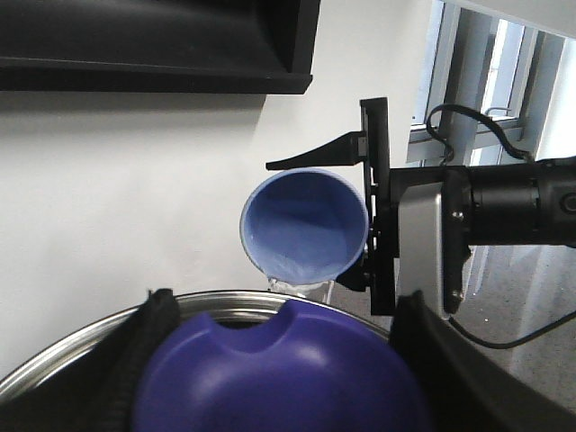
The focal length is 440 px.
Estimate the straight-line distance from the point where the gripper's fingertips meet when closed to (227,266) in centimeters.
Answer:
49.4

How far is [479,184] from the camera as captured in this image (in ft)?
0.923

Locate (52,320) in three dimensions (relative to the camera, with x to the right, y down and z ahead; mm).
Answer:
(-237, 123, 450)

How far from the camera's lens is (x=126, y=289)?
0.500 m

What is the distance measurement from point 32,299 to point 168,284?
14.9 cm

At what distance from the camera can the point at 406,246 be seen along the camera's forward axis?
24.2cm

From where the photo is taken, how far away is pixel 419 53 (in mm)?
785

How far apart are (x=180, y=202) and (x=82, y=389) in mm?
459

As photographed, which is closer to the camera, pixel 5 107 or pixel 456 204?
pixel 456 204

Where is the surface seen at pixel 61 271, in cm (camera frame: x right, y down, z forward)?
(-22.4, 7.2, 44.2)

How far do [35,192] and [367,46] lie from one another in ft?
1.629

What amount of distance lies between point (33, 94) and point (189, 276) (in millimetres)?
274

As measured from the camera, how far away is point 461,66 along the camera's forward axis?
1.549 m

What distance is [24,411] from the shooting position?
0.203 ft

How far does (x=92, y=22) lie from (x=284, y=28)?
20.1 cm

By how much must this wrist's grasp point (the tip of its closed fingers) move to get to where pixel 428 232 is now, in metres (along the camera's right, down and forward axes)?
(0.074, -0.015, 0.115)

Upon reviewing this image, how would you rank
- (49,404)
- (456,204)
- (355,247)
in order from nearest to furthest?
1. (49,404)
2. (456,204)
3. (355,247)

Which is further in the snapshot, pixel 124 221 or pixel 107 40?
pixel 124 221

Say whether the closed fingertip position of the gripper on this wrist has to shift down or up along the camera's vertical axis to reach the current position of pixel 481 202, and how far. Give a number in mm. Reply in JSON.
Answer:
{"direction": "up", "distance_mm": 30}

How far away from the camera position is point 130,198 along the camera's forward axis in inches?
18.55

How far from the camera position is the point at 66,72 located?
328mm

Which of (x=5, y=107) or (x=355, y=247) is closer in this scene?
(x=355, y=247)

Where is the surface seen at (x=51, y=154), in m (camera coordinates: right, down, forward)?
(-0.214, -0.039, 0.404)

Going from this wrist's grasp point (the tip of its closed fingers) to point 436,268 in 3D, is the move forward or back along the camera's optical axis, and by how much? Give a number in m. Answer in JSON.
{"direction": "forward", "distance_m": 0.115}

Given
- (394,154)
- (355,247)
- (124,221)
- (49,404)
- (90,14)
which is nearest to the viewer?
(49,404)

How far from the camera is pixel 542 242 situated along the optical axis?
0.907ft

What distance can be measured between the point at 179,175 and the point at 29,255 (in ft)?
0.547
